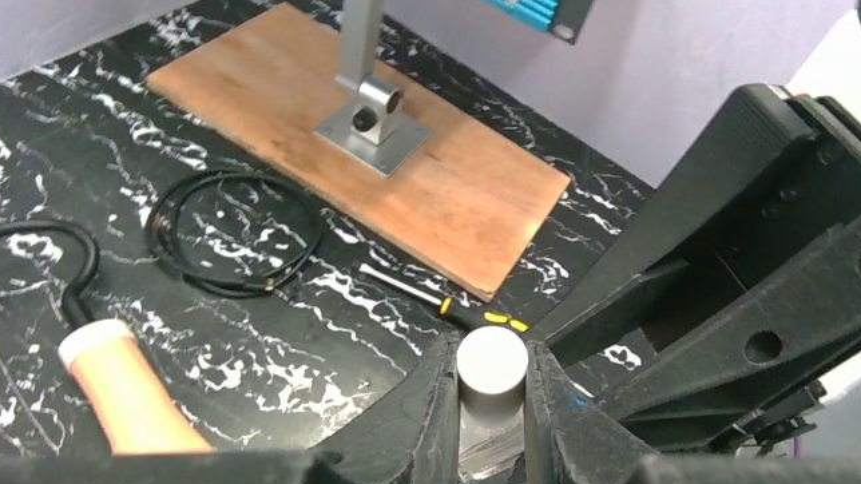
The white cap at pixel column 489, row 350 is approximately 16 millimetres in width.
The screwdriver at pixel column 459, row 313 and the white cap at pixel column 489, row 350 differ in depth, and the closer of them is the white cap.
